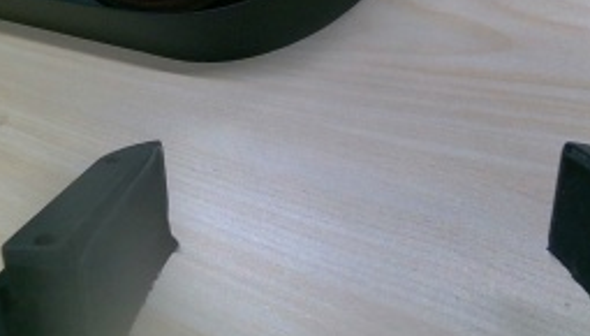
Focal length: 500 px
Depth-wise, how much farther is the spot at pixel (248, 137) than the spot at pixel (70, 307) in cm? Around 12.4 centimetres
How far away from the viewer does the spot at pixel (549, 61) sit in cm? Around 17.1 centimetres
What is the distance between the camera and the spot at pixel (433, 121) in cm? Around 17.4 centimetres
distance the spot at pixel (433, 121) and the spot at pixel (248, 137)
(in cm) Around 6.9 centimetres
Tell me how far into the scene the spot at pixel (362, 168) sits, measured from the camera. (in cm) Around 17.3 centimetres
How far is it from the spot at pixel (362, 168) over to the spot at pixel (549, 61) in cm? Around 7.6 centimetres
